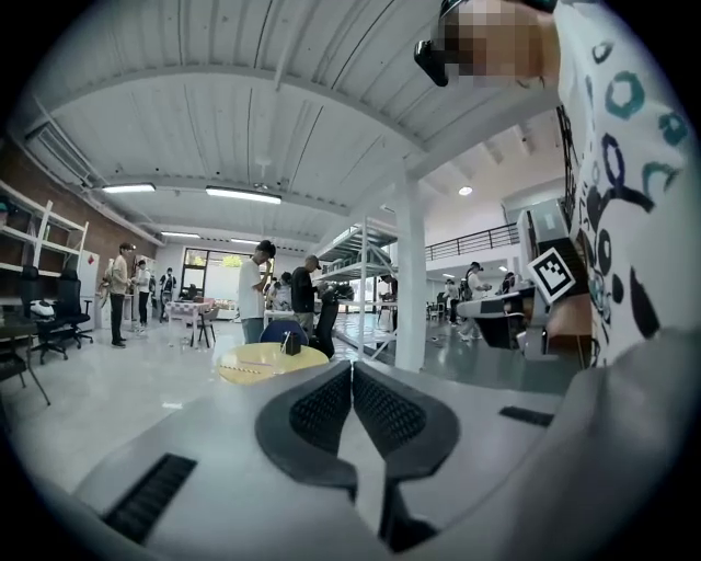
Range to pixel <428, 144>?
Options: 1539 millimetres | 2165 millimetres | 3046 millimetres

1539 millimetres

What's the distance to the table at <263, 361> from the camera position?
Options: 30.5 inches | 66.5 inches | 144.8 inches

30.5 inches

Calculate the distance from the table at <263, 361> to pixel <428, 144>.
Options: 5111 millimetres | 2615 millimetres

2615 millimetres

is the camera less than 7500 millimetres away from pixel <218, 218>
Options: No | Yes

Yes

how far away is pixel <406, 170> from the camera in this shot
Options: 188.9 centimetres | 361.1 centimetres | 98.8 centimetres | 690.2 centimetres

188.9 centimetres

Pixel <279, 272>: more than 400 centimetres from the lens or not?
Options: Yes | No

Yes

